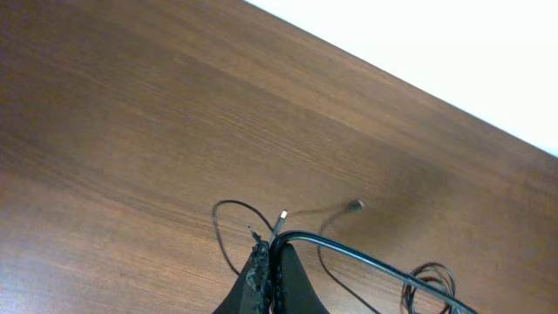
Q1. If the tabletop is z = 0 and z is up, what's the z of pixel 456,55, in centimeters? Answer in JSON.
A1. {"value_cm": 12.0}

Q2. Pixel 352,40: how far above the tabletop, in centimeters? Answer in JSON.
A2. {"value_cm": 3.4}

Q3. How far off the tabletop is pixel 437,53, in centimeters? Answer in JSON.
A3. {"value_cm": 10.5}

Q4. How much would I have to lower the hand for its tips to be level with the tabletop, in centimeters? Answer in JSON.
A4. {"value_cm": 38.8}

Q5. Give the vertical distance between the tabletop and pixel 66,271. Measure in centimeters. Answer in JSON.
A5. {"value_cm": 0.0}

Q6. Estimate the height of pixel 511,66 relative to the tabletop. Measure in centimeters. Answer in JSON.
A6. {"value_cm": 15.5}

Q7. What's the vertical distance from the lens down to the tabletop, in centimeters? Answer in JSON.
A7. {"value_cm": 48.4}

